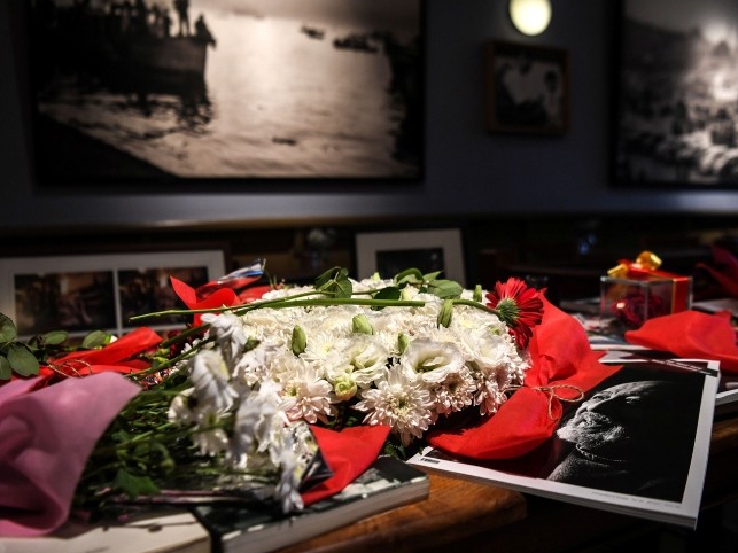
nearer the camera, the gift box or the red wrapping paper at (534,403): The red wrapping paper
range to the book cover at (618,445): 28 in
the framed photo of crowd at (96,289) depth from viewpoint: 60 in
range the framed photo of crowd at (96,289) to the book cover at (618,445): 44 in
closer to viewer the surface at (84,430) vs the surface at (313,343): The surface at (84,430)
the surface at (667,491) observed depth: 25 in
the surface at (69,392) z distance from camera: 23 in
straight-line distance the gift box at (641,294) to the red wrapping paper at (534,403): 16 in
